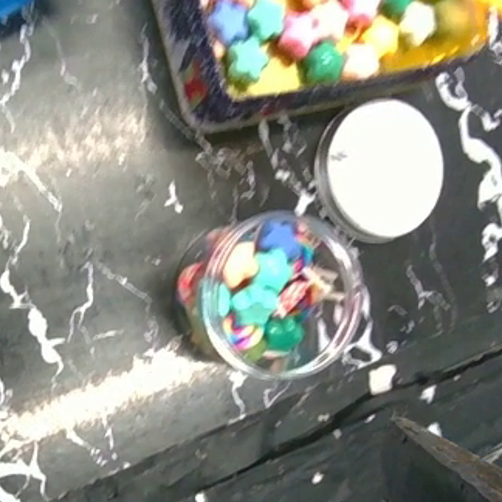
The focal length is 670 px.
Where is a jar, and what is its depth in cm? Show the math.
Location: (271, 284)
Edges: (176, 281), (361, 306)
Span in the image = sqrt((361 - 176)^2 + (306 - 281)^2) = 187 px
True span: about 9.7 cm
Distance = focal length * true span / span in the image = 670 * 9.7 / 187 = 34.8 cm
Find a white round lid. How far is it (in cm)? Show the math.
Location: (381, 154)
Edges: (380, 101), (380, 239)
Span in the image = 239 - 101 = 138 px
True span: about 8.2 cm
Distance = focal length * true span / span in the image = 670 * 8.2 / 138 = 39.8 cm
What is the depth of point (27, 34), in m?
0.335
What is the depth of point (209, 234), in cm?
37.2
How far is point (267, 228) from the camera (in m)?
0.346
